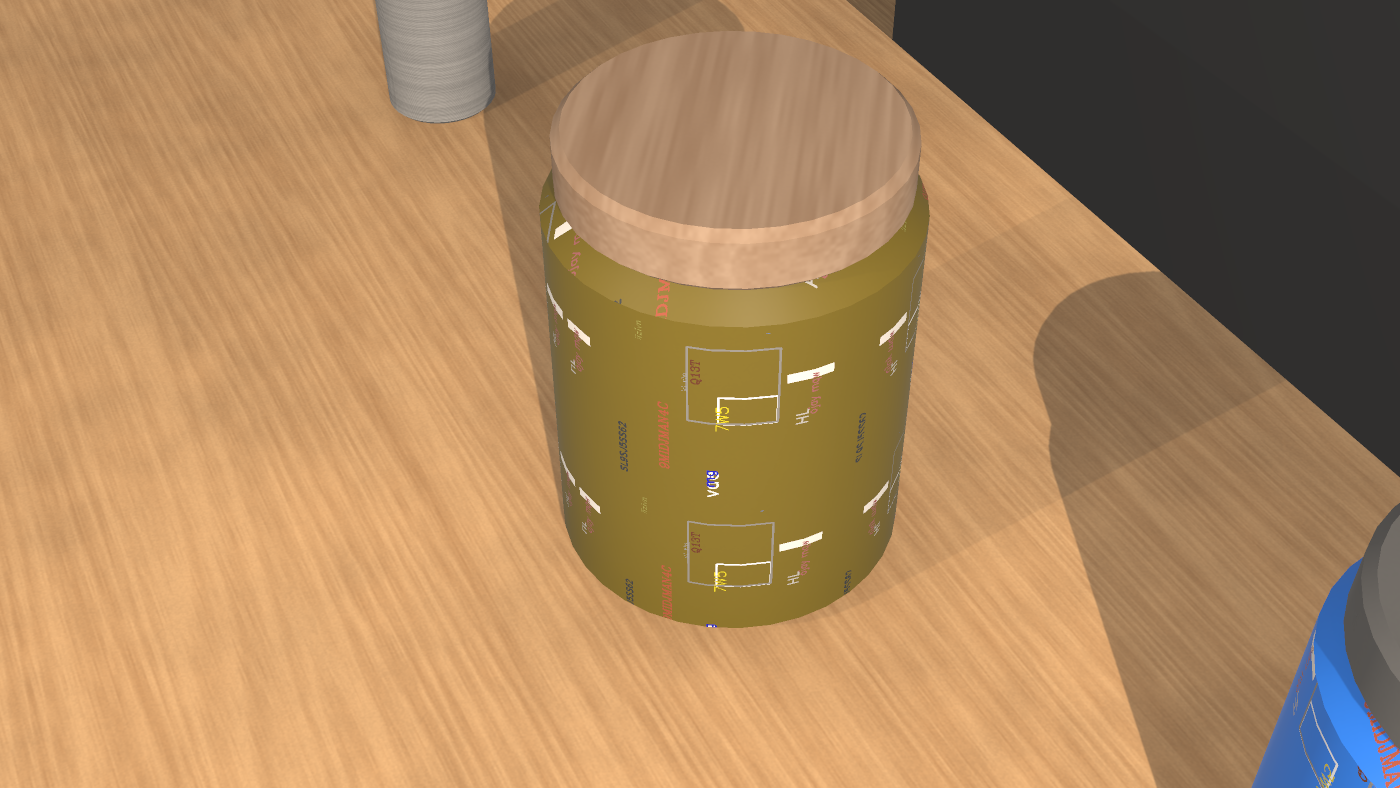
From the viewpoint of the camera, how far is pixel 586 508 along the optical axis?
387 millimetres

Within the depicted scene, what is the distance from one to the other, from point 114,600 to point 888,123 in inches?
8.58

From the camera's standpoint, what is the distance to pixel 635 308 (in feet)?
1.09

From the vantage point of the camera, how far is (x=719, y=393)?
0.34 meters

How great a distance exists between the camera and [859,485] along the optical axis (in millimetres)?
373

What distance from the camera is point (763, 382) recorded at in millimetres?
338

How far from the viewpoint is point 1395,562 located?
0.894 feet

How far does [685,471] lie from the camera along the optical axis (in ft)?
1.17

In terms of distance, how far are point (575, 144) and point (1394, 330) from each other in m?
0.52

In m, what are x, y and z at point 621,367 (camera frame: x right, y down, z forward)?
(-0.016, -0.005, 0.344)

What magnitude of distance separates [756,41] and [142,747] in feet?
0.68

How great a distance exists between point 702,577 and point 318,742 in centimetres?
9.4

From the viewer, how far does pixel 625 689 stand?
0.38 meters

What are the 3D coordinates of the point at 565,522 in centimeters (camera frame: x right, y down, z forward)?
(-3.3, 3.2, 41.2)

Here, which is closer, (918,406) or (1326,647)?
(1326,647)

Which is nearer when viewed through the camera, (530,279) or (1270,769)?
(1270,769)

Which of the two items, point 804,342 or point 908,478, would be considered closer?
point 804,342

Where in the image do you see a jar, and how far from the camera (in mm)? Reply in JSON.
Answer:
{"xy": [732, 321], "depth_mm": 327}
